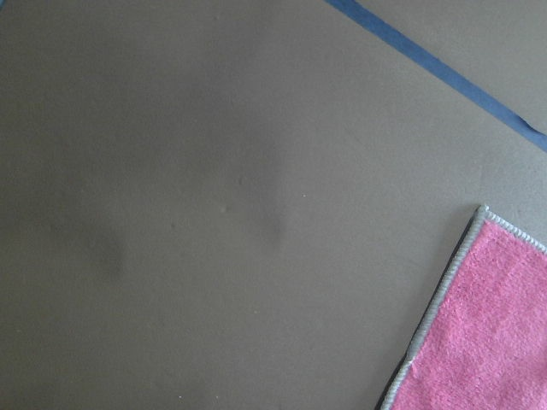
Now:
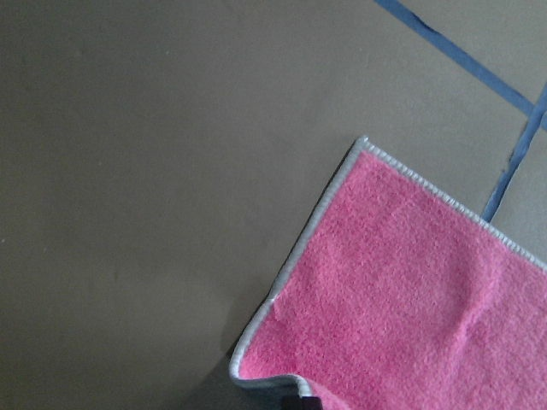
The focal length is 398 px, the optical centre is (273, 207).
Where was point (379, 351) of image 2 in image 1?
[495, 391]
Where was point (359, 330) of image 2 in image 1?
[480, 377]
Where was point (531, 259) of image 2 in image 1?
out of view
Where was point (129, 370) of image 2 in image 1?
out of view
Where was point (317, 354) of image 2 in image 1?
[447, 401]
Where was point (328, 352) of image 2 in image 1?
[456, 397]
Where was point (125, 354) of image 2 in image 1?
out of view
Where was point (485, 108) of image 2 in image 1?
out of view
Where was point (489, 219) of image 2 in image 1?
out of view
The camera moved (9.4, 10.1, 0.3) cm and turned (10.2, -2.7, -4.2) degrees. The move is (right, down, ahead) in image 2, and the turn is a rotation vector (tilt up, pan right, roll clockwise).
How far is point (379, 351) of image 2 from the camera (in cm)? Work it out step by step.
Match in image 1: (495, 391)
Lens distortion: small
Corrected for the turn = (495, 391) rotated by (-10.2, 2.7, 4.2) degrees = (529, 513)
Disparity in y = 513 - 351 = 162 px
Pixels from centre = 513 - 207 = 306 px
Depth = (focal length · move down - pixels from centre · move ahead) / disparity = (398 · 10.1 - 306 · 0.3) / 162 = (4019.8 - 91.8) / 162 = 3928 / 162 = 24.2 cm
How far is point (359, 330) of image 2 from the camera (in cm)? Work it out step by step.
Match in image 1: (480, 377)
Lens distortion: small
Corrected for the turn = (480, 377) rotated by (-10.2, 2.7, 4.2) degrees = (511, 493)
Disparity in y = 493 - 330 = 163 px
Pixels from centre = 493 - 207 = 286 px
Depth = (focal length · move down - pixels from centre · move ahead) / disparity = (398 · 10.1 - 286 · 0.3) / 163 = (4019.8 - 85.8) / 163 = 3934 / 163 = 24.1 cm
